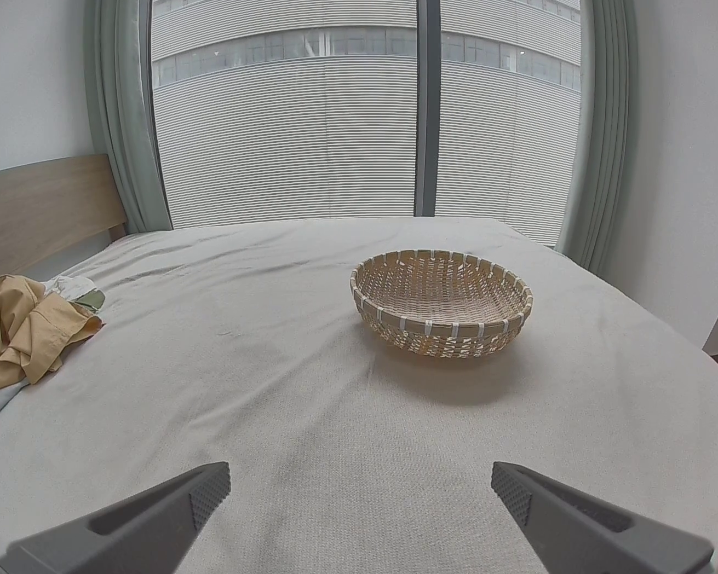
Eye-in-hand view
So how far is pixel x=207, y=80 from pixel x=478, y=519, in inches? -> Roughly 73.4 in.
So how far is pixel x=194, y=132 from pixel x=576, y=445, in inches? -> Roughly 72.4 in.
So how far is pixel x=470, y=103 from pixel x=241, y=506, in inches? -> Roughly 64.3 in.
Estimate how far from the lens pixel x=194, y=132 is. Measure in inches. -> Roughly 51.4 in.
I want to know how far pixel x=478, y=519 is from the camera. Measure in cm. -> Roughly 17.1 cm.
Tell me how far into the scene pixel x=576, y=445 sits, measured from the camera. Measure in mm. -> Roughly 223 mm.
